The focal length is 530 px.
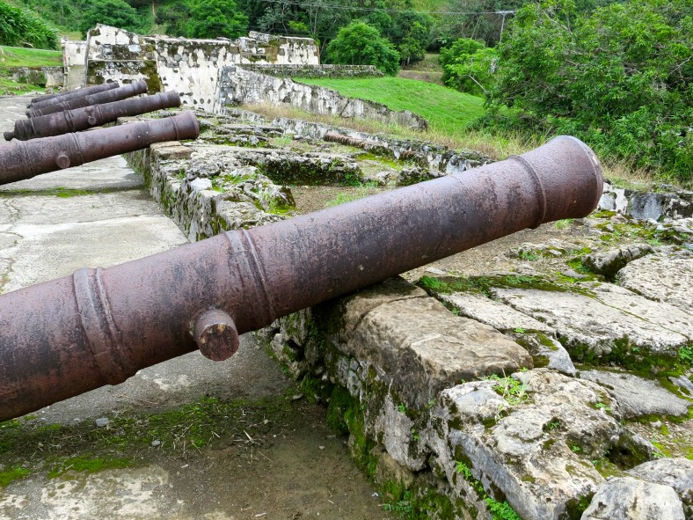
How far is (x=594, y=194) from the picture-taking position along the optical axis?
8.29 feet

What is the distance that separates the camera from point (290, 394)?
2.64 meters

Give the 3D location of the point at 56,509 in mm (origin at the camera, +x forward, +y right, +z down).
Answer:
(1830, -1036, 893)

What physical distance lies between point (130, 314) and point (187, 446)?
2.21 feet

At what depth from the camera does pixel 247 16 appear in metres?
48.3

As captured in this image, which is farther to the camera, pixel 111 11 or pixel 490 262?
pixel 111 11

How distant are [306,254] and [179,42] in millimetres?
22072

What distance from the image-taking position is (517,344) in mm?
2030

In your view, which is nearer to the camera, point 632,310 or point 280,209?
point 632,310

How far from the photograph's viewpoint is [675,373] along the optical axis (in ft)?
7.32

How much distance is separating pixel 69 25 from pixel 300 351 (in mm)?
51251

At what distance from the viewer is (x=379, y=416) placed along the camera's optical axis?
2033 millimetres

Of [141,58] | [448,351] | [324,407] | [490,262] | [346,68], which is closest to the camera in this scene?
[448,351]

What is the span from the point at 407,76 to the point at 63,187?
3536 centimetres

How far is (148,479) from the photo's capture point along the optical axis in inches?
79.4

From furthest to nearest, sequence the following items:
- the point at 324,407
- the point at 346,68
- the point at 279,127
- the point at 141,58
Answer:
the point at 346,68 → the point at 141,58 → the point at 279,127 → the point at 324,407

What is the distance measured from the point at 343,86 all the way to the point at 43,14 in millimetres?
32631

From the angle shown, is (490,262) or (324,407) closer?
(324,407)

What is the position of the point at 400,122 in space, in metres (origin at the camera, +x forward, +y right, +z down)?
(19.83, 1.96, -5.02)

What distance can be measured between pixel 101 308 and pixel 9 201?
5138 millimetres

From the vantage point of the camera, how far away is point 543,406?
1.65 m

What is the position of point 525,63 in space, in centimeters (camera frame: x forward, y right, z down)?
(1436, 466, -512)

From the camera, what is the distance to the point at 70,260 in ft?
13.6
